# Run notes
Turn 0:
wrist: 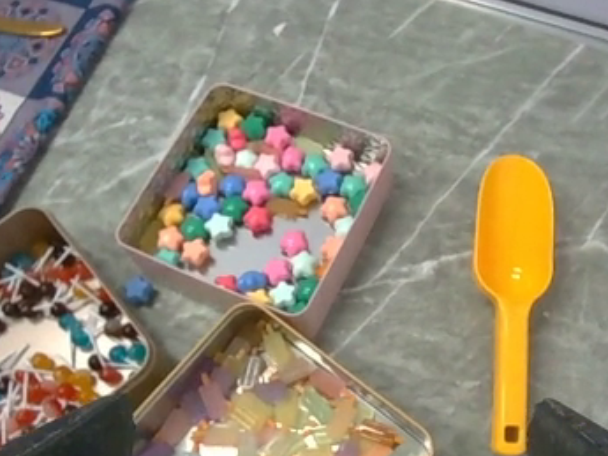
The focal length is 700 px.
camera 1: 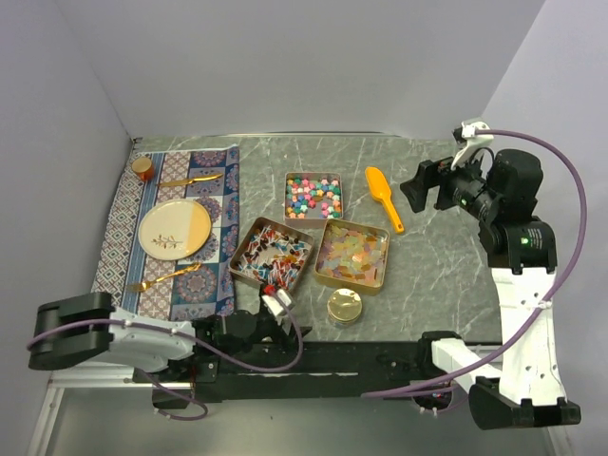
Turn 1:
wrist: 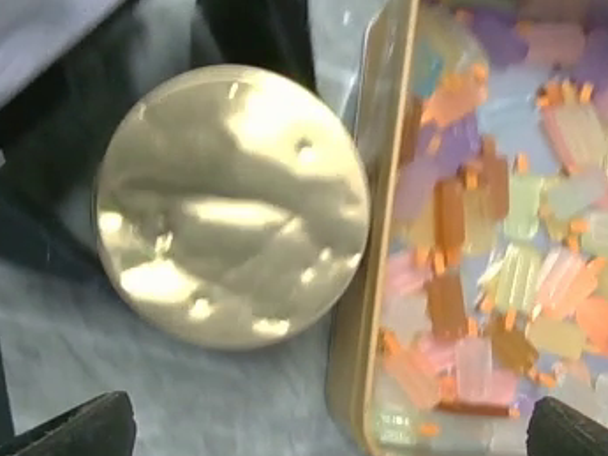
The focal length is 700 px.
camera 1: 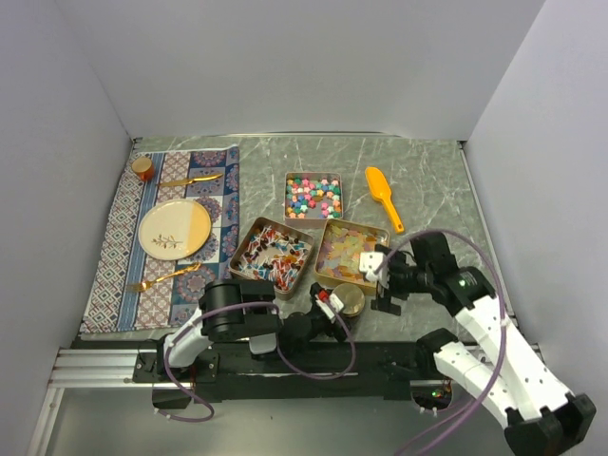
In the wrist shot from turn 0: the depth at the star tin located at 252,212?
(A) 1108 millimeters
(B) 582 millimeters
(B)

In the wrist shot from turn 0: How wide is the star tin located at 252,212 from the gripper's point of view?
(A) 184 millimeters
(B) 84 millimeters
(A)

